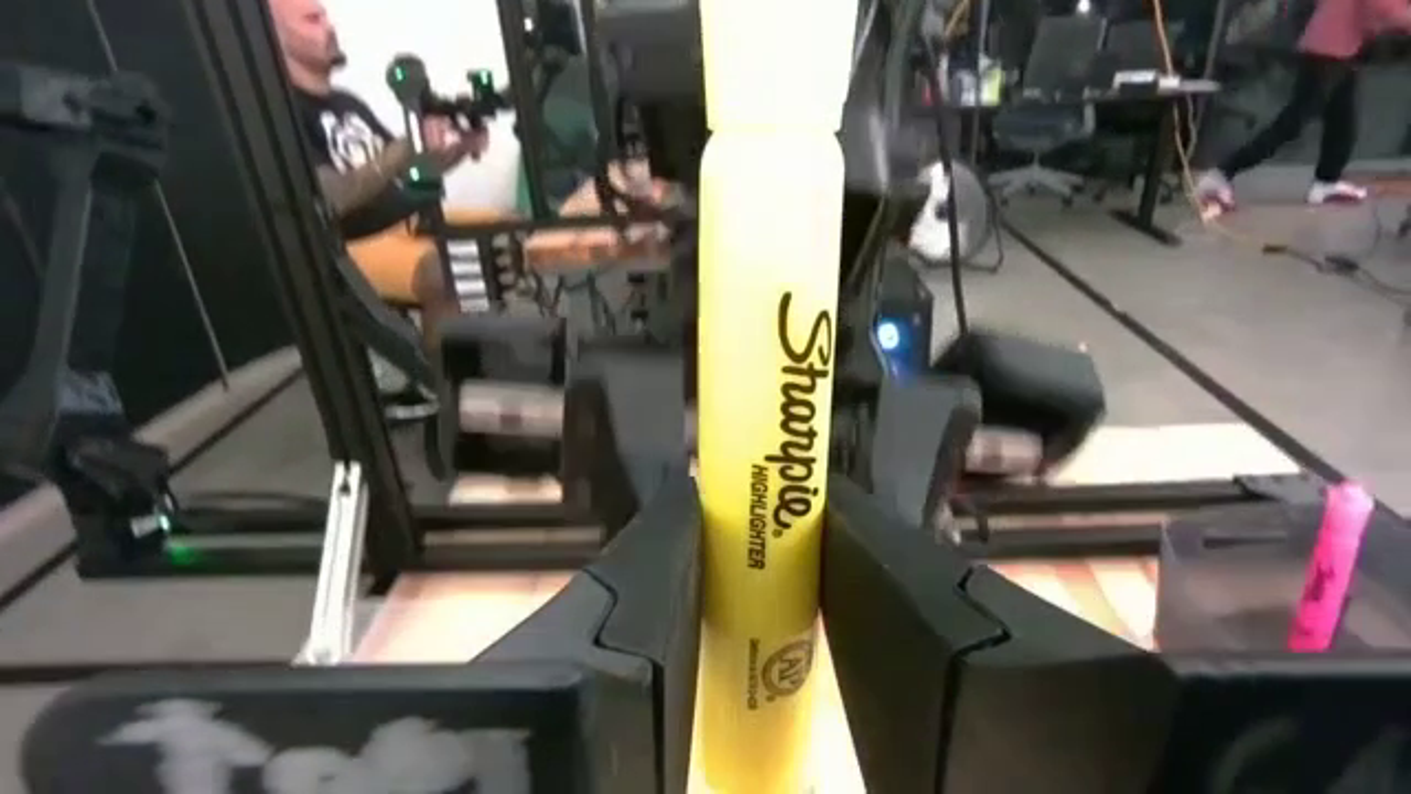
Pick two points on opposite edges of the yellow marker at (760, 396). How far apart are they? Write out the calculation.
Actual size ~ 1.6 cm
Opposite edges: (697, 396), (830, 397)
Apparent size = sqrt((830 - 697)**2 + (397 - 396)**2) = 133 px
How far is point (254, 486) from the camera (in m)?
2.355
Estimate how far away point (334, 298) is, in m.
0.474
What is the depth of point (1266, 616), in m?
0.475
